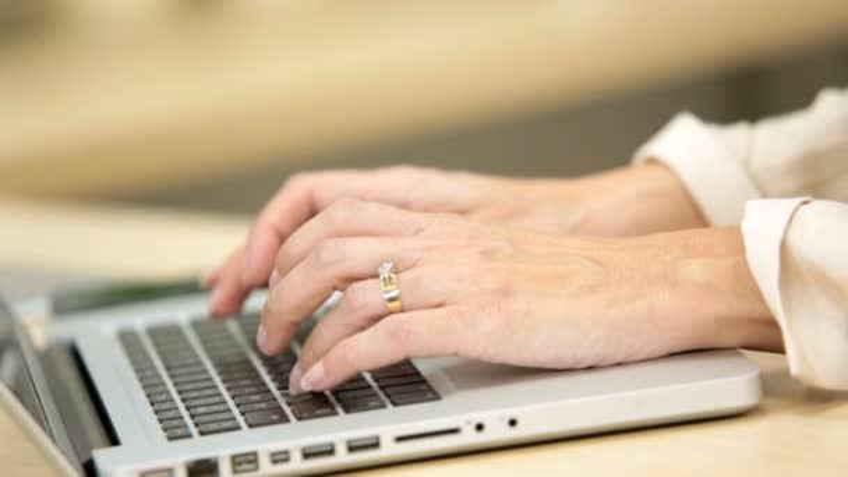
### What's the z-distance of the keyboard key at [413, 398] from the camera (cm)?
79.8

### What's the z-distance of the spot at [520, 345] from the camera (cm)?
80.3

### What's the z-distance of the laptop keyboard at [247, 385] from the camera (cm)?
85.3

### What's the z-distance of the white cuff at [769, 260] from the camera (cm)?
81.0

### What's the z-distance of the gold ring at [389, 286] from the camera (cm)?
82.7

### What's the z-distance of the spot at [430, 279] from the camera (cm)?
82.5

